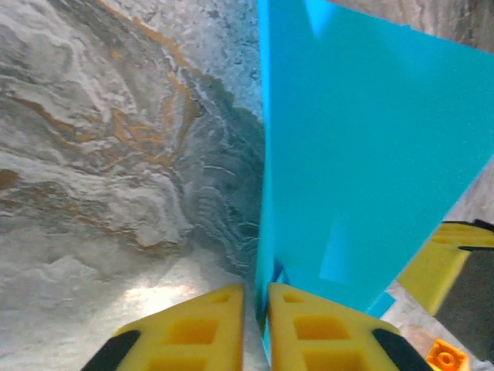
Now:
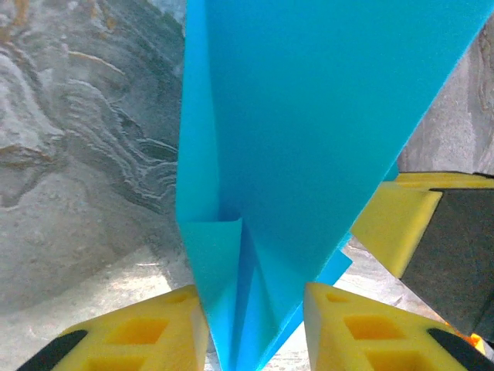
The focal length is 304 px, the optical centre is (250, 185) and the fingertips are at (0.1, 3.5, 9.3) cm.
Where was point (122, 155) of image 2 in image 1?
[227, 237]
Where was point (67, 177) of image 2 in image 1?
[190, 259]
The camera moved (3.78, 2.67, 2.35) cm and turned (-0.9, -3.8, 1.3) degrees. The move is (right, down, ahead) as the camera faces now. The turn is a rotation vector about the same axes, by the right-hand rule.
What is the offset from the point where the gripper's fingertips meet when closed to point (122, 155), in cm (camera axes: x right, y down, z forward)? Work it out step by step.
Same point in image 1: (227, 237)
Lens distortion: small
With the camera's turn undone = (227, 237) rotated by (0.9, 3.8, -1.3) degrees = (248, 232)
Parallax in x = 248 - 122 = 126 px
Pixels from centre = 248 - 250 = -2 px
Depth = (focal length * move right - pixels from centre * move ahead) / parallax = (304 * 3.78 - (-2) * 2.35) / 126 = (1149.12 - (-4.7)) / 126 = 1153.82 / 126 = 9.2 cm
Right of the camera = (x - centre x) * depth / focal length = (122 - 250) * 9.2 / 304 = -3.9 cm
Down from the camera = (y - centre y) * depth / focal length = (155 - 185) * 9.2 / 304 = -0.9 cm
From the fingertips = (right, down, depth) - fingertips = (-3.9, -0.9, 9.2) - (0.1, 3.5, 9.3) = (-4.0, -4.4, -0.1) cm
Between the fingers? no
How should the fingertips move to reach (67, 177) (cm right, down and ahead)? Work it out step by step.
Same point in image 1: (190, 259)
Lens distortion: small
With the camera's turn undone = (190, 259) rotated by (0.9, 3.8, -1.3) degrees = (212, 254)
Parallax in x = 212 - 67 = 145 px
Pixels from centre = 212 - 250 = -38 px
Depth = (focal length * move right - pixels from centre * move ahead) / parallax = (304 * 3.78 - (-38) * 2.35) / 145 = (1149.12 - (-89.3)) / 145 = 1238.42 / 145 = 8.5 cm
Right of the camera = (x - centre x) * depth / focal length = (67 - 250) * 8.5 / 304 = -5.1 cm
Down from the camera = (y - centre y) * depth / focal length = (177 - 185) * 8.5 / 304 = -0.2 cm
From the fingertips = (right, down, depth) - fingertips = (-5.1, -0.2, 8.5) - (0.1, 3.5, 9.3) = (-5.2, -3.7, -0.8) cm
Between the fingers? no
